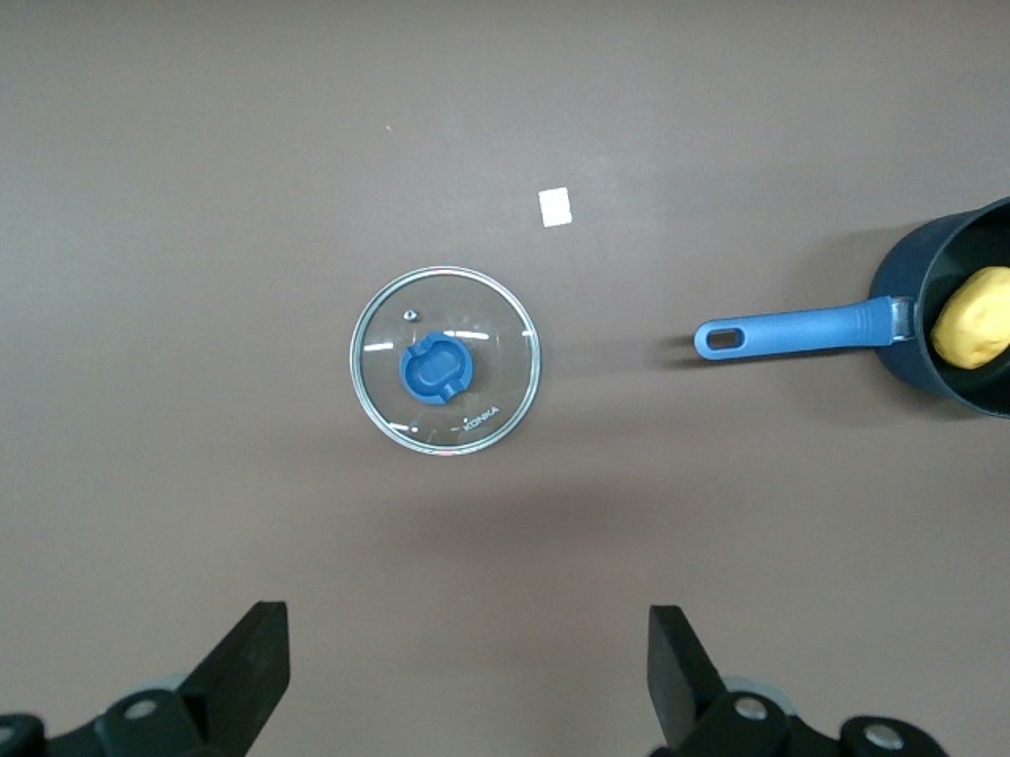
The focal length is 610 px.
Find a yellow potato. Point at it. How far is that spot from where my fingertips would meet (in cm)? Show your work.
Where the fingertips would meet: at (471, 616), depth ≈ 16.4 cm
Yellow potato: at (969, 335), depth ≈ 45.6 cm
Ahead = object depth - fingertip depth = 45.6 - 16.4 = 29.2 cm
Right of the fingertips ≈ 35.6 cm
Down from the fingertips ≈ -10.0 cm
Straight-line distance = sqrt(ahead^2 + right^2 + down^2) = sqrt(29.2^2 + 35.6^2 + (-10.0)^2) = 47.1 cm
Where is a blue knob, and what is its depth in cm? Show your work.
Position in the image: (436, 366)
Opposite edges: (405, 389), (466, 348)
Span in the image = sqrt((466 - 405)^2 + (389 - 348)^2) = 73 px
Real span ≈ 6.1 cm
Depth = focal length * real span / span in the image = 610 * 6.1 / 73 = 51.0 cm
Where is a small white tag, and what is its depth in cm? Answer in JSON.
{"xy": [556, 208], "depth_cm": 53.5}
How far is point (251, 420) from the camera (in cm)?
56.9
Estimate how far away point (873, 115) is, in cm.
51.6
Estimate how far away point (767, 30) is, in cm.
51.0
